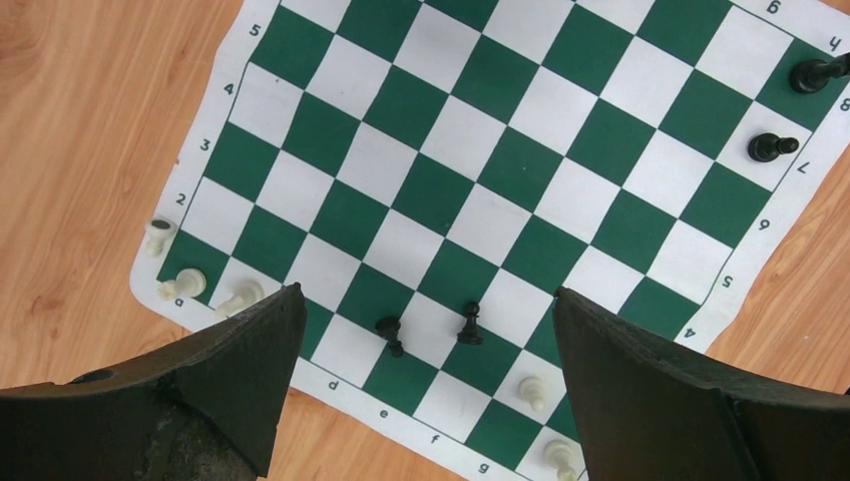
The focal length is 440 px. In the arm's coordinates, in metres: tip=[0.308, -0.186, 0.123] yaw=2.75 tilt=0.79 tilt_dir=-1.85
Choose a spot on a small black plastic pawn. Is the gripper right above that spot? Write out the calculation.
Small black plastic pawn: at (467, 336)
Where the gripper would land: (450, 254)
Offset right in the picture ~ 0.011 m
Offset up in the picture ~ -0.046 m
Picture right, in the arm's axes = (cos(yaw), sin(yaw)) = (cos(2.75), sin(2.75)) = (-0.924, 0.382)
Picture up, in the arm's axes = (-sin(yaw), cos(yaw)) = (-0.382, -0.924)
Move = offset right * picture right + offset up * picture up = 0.011 * (-0.924, 0.382) + (-0.046) * (-0.382, -0.924) = (0.007, 0.047) m
Target = tip + move = (0.308, -0.186) + (0.007, 0.047) = (0.315, -0.139) m
Distance to move = sqrt(0.007**2 + 0.047**2) = 0.048 m
Lined up (within 0.02 m)? 0.048 >= 0.02, so no
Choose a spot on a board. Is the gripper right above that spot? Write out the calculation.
Board: at (450, 152)
Where the gripper would land: (450, 254)
Offset right in the picture ~ -0.001 m
Offset up in the picture ~ 0.059 m
Picture right, in the arm's axes = (cos(yaw), sin(yaw)) = (cos(2.75), sin(2.75)) = (-0.924, 0.382)
Picture up, in the arm's axes = (-sin(yaw), cos(yaw)) = (-0.382, -0.924)
Move = offset right * picture right + offset up * picture up = -0.001 * (-0.924, 0.382) + 0.059 * (-0.382, -0.924) = (-0.022, -0.055) m
Target = tip + move = (0.308, -0.186) + (-0.022, -0.055) = (0.286, -0.241) m
Distance to move = sqrt((-0.022)**2 + (-0.055)**2) = 0.059 m
Lined up (within 0.02 m)? 0.059 >= 0.02, so no
